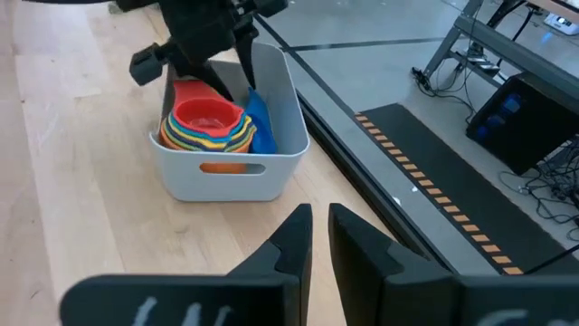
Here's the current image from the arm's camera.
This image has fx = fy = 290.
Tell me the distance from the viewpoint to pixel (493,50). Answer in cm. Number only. 200.3
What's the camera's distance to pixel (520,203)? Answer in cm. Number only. 168.7
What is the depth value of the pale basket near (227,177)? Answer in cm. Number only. 27.0
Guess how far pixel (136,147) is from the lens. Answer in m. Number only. 0.320
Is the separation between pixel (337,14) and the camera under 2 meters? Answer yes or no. No
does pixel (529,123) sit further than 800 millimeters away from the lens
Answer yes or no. Yes
